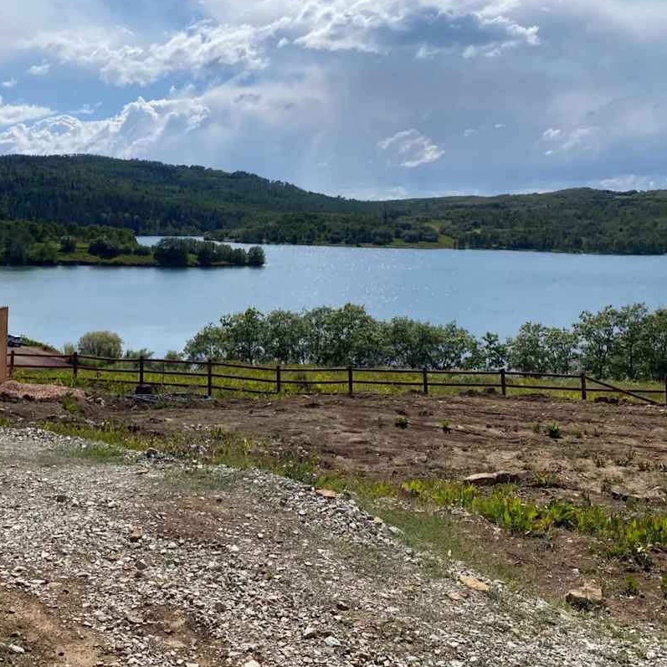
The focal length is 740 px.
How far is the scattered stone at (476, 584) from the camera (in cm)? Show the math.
Edges: (458, 576), (489, 590)
True span ≈ 36.7 cm
Apparent span = √((489 − 458)² + (590 − 576)²) = 34 px
Depth = focal length × true span ÷ apparent span = 740 × 36.7 ÷ 34 = 798.8 cm
